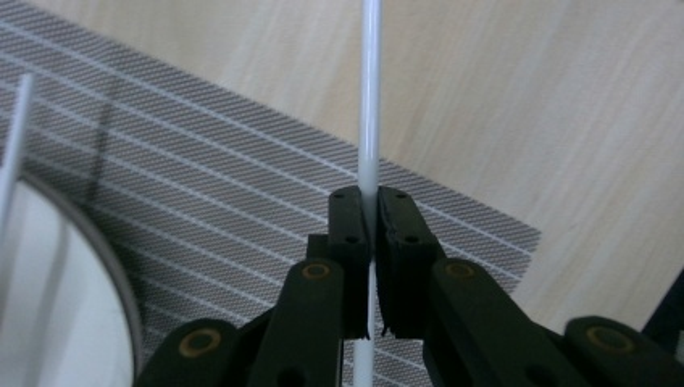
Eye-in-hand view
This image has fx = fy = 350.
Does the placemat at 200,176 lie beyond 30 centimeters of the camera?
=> nope
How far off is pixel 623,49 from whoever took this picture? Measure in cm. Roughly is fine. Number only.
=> 15
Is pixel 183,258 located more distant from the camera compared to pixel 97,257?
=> yep
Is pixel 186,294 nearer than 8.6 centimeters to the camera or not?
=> nope
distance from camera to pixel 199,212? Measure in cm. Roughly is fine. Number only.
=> 17
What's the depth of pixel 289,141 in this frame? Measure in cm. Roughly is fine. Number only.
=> 16
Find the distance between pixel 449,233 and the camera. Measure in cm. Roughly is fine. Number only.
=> 17
